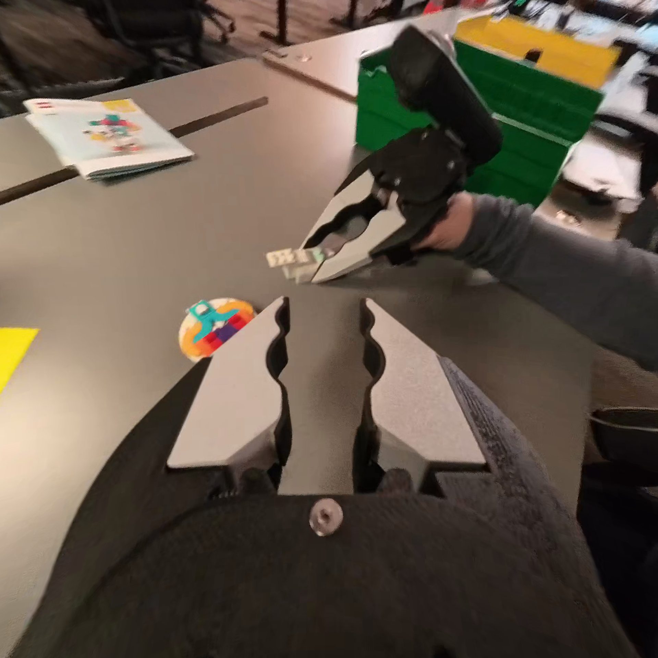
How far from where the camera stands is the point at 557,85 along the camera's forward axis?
40.1cm

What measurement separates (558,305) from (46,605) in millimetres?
381

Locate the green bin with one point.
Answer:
(516,117)

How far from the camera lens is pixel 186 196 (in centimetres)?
32.9

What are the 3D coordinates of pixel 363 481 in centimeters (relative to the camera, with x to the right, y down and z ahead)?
(2.4, 10.6, 19.1)

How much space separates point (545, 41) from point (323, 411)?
92.0cm

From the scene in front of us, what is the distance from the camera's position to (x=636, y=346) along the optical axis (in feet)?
0.874

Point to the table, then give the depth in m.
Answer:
[142,231], 0.291 m

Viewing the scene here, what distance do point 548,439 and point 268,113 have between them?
1.921ft

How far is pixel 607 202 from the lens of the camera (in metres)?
0.431

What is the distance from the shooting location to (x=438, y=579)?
0.141ft

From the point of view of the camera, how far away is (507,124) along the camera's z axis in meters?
0.306

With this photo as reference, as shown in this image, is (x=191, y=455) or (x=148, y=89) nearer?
(x=191, y=455)

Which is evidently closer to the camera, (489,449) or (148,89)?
(489,449)

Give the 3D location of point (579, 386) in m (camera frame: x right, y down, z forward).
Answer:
(0.231, 0.053, 0.255)

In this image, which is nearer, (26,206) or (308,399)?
(308,399)

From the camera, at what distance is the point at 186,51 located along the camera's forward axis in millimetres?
2262

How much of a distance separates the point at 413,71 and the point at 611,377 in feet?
4.867

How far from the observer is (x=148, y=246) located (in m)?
0.282
